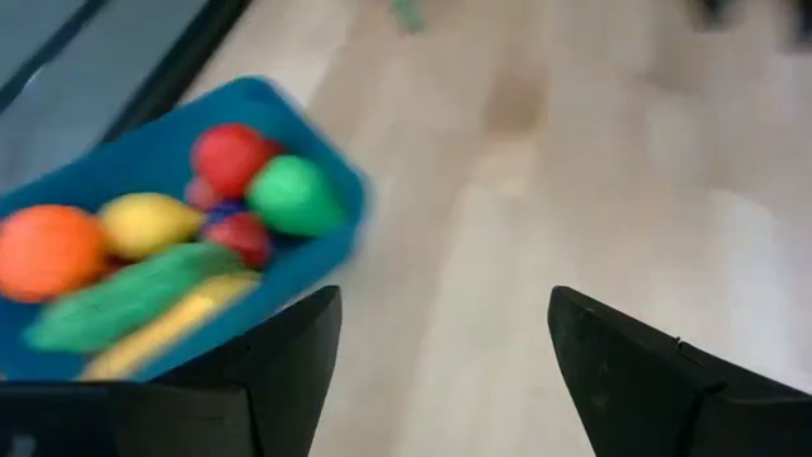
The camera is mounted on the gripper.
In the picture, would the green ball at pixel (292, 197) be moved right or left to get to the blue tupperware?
left
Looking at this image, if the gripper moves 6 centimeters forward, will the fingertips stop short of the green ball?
yes
